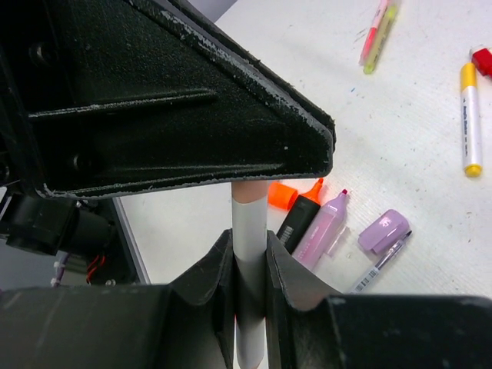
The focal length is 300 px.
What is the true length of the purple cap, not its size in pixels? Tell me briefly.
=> Physically, the purple cap is about 45 mm in length.
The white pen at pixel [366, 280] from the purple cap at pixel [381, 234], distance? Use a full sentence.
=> The straight-line distance between the white pen at pixel [366, 280] and the purple cap at pixel [381, 234] is 42 mm.
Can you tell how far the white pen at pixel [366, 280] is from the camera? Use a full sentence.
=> The picture puts the white pen at pixel [366, 280] at a depth of 262 mm.
